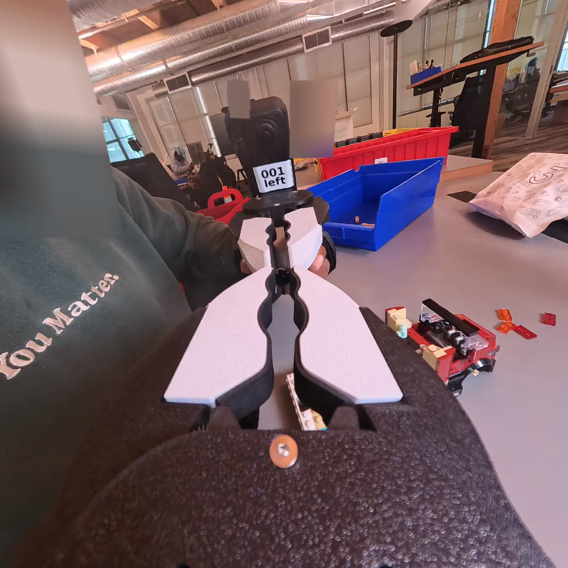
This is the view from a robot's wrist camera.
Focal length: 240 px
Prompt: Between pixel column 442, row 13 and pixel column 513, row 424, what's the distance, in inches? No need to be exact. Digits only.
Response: 294

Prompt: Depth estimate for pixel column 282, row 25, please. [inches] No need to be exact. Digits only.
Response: 180

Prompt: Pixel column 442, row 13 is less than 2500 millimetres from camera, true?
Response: no

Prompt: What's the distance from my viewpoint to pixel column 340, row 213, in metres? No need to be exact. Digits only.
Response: 0.64

